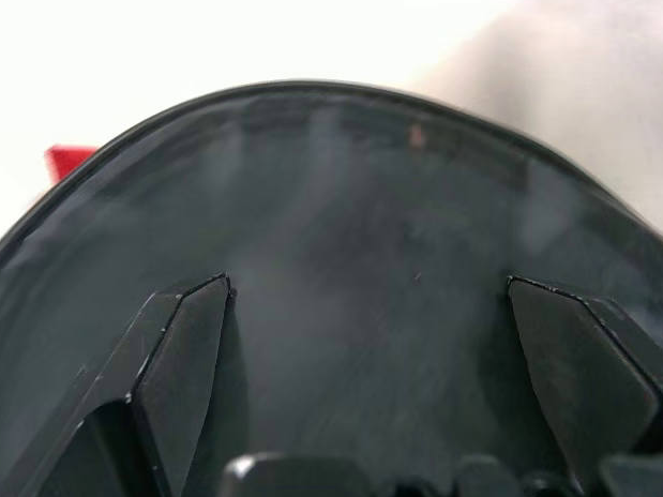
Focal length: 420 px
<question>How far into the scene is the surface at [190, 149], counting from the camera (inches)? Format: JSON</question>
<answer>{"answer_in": 5.3}</answer>
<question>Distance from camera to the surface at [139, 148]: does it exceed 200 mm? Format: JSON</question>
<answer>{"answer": false}</answer>
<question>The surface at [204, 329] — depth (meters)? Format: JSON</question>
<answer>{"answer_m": 0.090}</answer>
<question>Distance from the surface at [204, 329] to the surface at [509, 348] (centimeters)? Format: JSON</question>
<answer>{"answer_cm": 7.1}</answer>
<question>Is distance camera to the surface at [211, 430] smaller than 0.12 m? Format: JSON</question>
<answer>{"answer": true}</answer>
